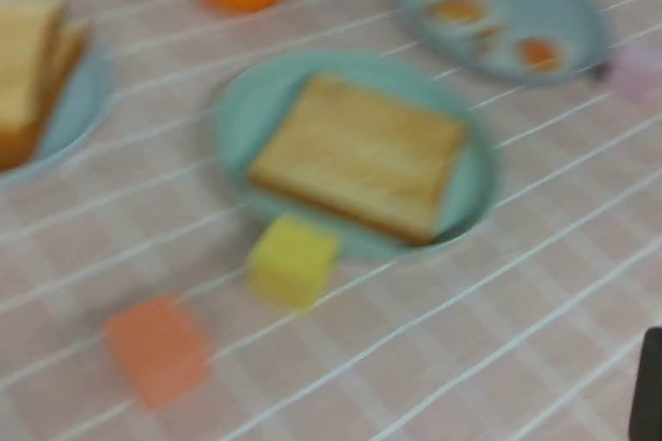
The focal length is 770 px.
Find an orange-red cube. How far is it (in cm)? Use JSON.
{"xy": [158, 346], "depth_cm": 37.0}
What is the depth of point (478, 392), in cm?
44.8
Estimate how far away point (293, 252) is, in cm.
43.1
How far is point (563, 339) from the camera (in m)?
0.50
